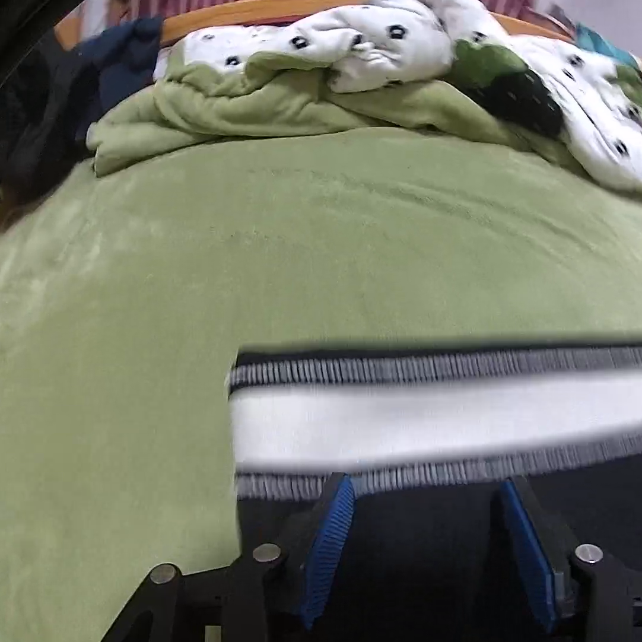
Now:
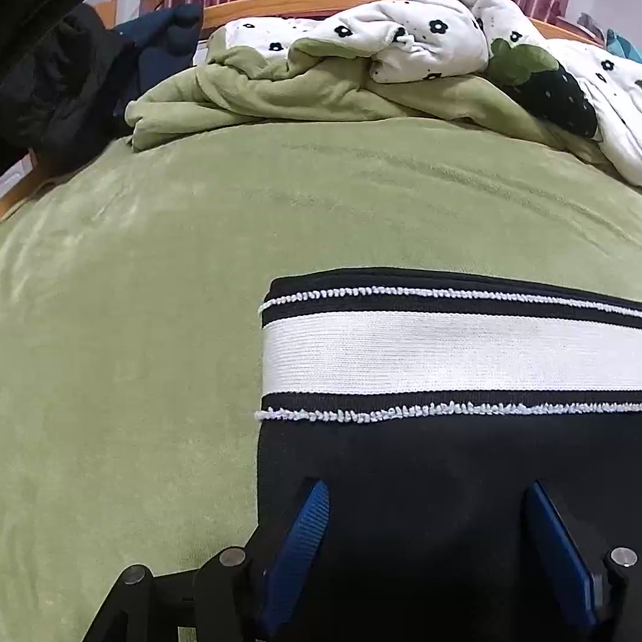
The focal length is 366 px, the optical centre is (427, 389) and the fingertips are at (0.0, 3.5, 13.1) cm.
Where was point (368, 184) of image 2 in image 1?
[326, 212]
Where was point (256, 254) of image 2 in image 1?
[215, 302]
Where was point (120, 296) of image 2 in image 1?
[88, 352]
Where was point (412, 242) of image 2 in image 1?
[371, 279]
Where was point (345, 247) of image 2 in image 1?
[299, 290]
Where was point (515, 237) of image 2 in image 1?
[475, 264]
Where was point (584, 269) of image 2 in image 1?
[545, 294]
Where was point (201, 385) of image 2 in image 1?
[170, 448]
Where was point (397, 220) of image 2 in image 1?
[355, 254]
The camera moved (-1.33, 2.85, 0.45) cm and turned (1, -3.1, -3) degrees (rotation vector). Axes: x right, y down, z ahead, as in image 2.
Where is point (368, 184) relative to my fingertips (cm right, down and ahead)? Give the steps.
Match in image 1: (326, 212)
Lens distortion: too large to triangulate
Estimated depth ≈ 28.0 cm
Right of the camera ≈ -5.1 cm
Down from the camera ≈ -18.0 cm
From the fingertips = (right, down, depth) - fingertips = (-5.1, -18.0, 28.0) - (0.0, 3.5, 13.1) = (-5.1, -21.5, 14.9) cm
If I closed now, would that point be between the fingertips? no
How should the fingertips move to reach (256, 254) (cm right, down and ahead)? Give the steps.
Match in image 1: (215, 302)
Lens distortion: too large to triangulate
Estimated depth ≈ 20.7 cm
Right of the camera ≈ -11.2 cm
Down from the camera ≈ -8.8 cm
From the fingertips = (right, down, depth) - fingertips = (-11.2, -8.8, 20.7) - (0.0, 3.5, 13.1) = (-11.2, -12.3, 7.6) cm
If I closed now, would that point be between the fingertips? no
